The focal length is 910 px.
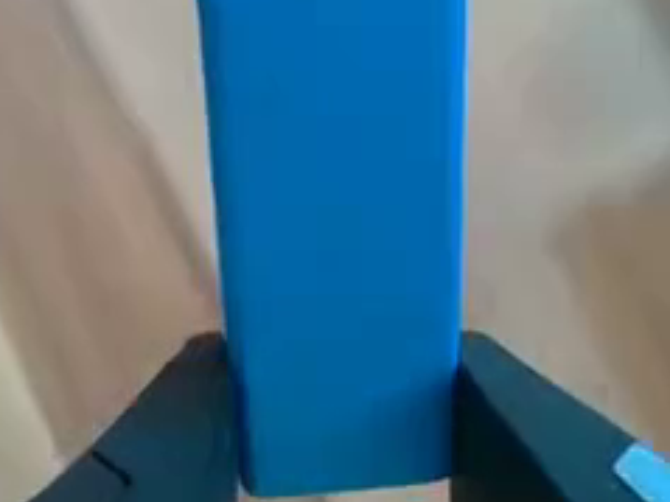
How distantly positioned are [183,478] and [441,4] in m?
0.044

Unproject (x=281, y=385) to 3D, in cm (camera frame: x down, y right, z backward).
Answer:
(1.3, -0.5, -9.0)

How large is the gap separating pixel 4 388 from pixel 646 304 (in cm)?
12.3

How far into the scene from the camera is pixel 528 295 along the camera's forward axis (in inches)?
6.64

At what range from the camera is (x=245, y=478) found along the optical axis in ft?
0.305

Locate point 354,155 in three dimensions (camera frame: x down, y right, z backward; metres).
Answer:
(-0.009, 0.002, -0.082)

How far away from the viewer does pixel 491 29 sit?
0.556 feet

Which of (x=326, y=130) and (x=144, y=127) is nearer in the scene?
(x=326, y=130)

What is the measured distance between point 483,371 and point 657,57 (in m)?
0.097

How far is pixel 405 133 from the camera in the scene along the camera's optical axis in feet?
0.267

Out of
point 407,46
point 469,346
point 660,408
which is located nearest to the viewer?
point 407,46

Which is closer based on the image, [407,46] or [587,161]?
[407,46]

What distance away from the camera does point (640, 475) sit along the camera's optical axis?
7.3 cm

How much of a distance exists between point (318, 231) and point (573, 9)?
0.340 ft

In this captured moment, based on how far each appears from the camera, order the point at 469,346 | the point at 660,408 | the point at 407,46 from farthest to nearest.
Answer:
the point at 660,408 → the point at 469,346 → the point at 407,46

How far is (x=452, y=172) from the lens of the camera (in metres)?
0.083

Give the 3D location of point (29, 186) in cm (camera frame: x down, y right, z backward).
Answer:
(-1.3, -6.2, -17.8)

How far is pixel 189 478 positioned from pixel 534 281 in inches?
4.32

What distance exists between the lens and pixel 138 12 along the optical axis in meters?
0.176

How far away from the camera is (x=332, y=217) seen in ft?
0.276

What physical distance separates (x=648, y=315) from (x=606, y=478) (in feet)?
0.330

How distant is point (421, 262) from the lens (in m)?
0.086

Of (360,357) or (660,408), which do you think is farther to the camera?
(660,408)
